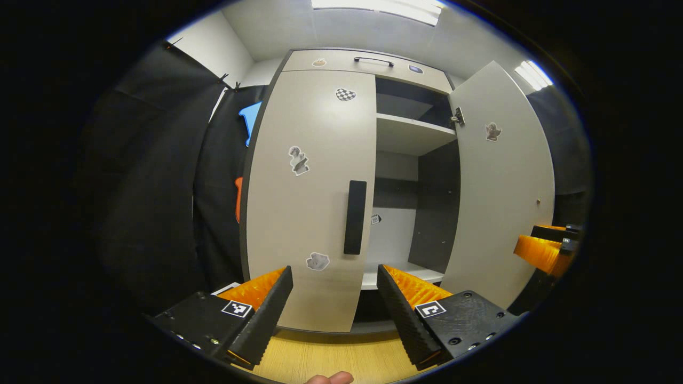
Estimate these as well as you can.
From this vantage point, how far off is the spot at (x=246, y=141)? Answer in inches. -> Depth: 27.1 in.
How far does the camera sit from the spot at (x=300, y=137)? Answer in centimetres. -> 30.3 cm or so.
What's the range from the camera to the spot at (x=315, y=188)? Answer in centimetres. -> It's about 30.5 cm away.
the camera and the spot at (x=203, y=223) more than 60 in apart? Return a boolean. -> False
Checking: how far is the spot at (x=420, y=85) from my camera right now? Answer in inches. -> It's 12.8 in away.
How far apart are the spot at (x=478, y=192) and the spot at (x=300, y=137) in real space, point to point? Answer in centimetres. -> Close to 38.5 cm.
